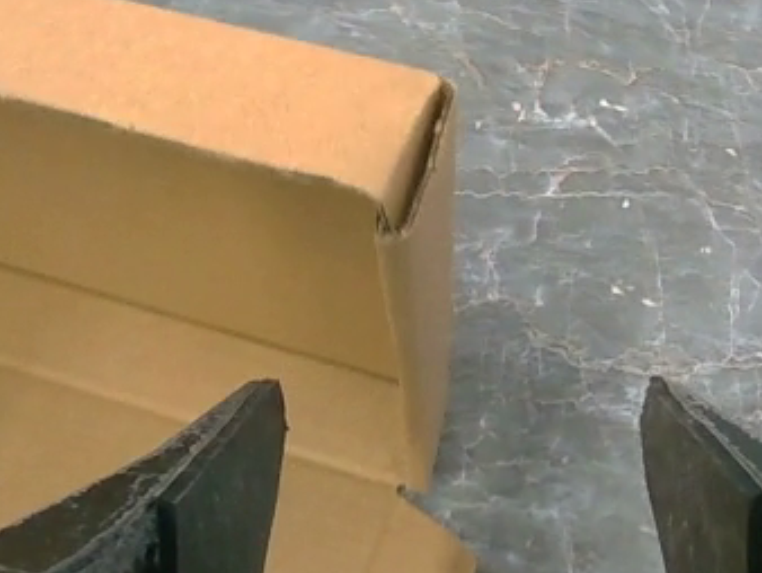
**Under 60 millimetres from my fingertips to the cardboard at column 59, row 215? Return a boolean.**
false

